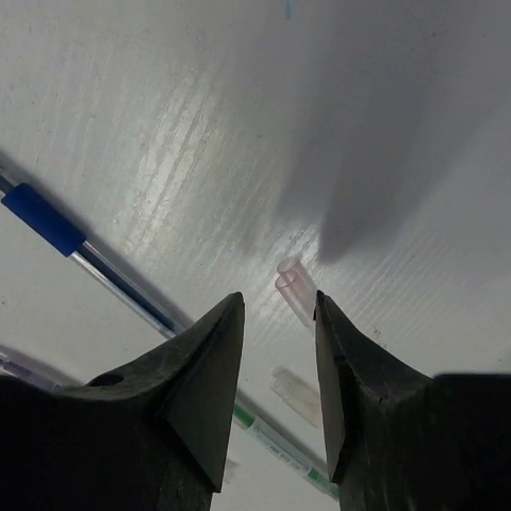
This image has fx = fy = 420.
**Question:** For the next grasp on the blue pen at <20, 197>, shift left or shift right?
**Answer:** left

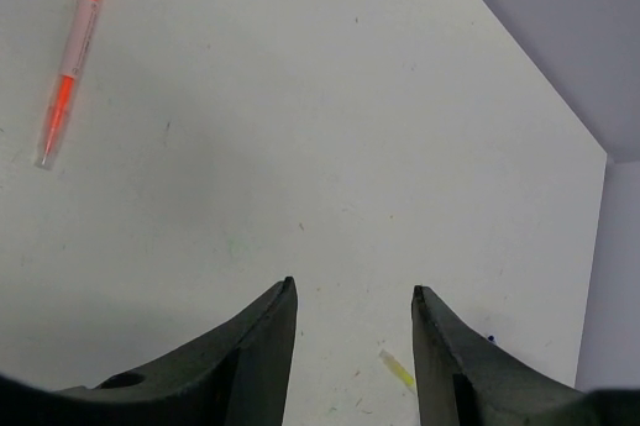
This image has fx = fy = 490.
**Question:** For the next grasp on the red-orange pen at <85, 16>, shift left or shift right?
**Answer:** left

